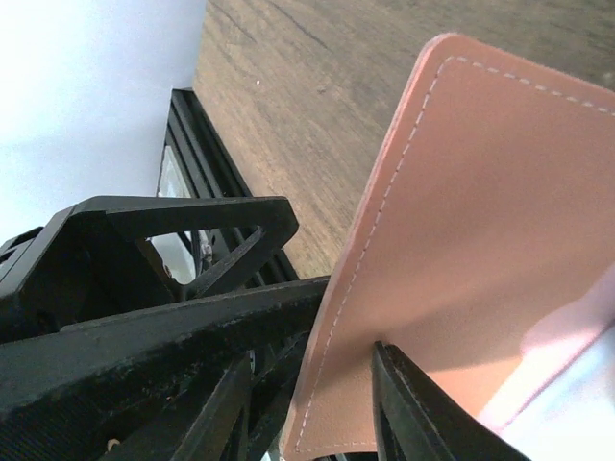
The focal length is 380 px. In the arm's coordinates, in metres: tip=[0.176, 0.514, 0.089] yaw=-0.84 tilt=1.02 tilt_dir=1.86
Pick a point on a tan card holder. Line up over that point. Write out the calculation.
Tan card holder: pixel (483, 230)
Spot straight below the gripper: (311, 365)
Gap right in the image: about 0.031 m
Gap up in the image: about 0.035 m
Image right, in the arm's axes = (cos(yaw), sin(yaw)) = (cos(-0.84), sin(-0.84)) = (0.667, -0.745)
Image up, in the arm's axes = (-sin(yaw), cos(yaw)) = (0.745, 0.667)
Move = gap right * image right + gap up * image up = 0.031 * (0.667, -0.745) + 0.035 * (0.745, 0.667) = (0.047, 0.000) m
Goal = tip + move = (0.176, 0.514) + (0.047, 0.000) = (0.223, 0.514) m
Length of the move = sqrt(0.047^2 + 0.000^2) = 0.047 m
Already lined up (within 0.02 m)? 0.047 >= 0.02, so no
